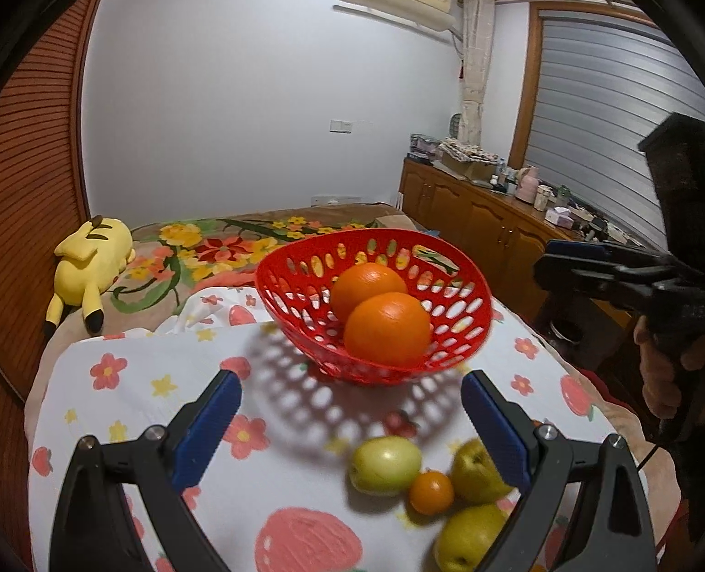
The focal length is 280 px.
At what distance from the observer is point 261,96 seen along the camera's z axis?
151.1 cm

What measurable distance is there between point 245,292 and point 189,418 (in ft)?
2.16

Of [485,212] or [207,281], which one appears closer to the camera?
[207,281]

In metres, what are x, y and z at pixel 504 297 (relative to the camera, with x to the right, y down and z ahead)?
(0.889, 0.065, 1.471)

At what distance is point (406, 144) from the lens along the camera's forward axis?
83.43 inches

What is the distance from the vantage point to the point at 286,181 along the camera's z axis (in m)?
1.96

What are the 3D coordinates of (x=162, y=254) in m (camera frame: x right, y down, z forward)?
(-0.732, -0.127, 0.906)

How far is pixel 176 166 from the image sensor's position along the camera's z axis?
5.048ft

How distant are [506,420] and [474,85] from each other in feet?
7.73

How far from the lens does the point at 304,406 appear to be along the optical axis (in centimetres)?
24.6

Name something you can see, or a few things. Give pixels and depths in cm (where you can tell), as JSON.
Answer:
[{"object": "red perforated basket", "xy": [291, 283], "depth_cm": 31.4}, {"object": "white cloth", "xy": [140, 384], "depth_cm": 22.0}, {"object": "low wooden cabinet", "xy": [484, 219], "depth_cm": 153.5}, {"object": "green apple", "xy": [385, 466], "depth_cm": 16.4}, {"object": "yellow plush toy", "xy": [92, 260]}]

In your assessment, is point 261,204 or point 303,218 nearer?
point 303,218

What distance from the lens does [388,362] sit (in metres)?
0.23

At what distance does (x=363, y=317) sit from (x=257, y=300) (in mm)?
522

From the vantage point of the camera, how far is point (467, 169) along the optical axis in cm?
159.4

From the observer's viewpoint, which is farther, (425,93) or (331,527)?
(425,93)

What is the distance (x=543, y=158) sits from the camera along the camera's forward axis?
57.63 inches

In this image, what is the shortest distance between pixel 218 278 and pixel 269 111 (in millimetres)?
1391
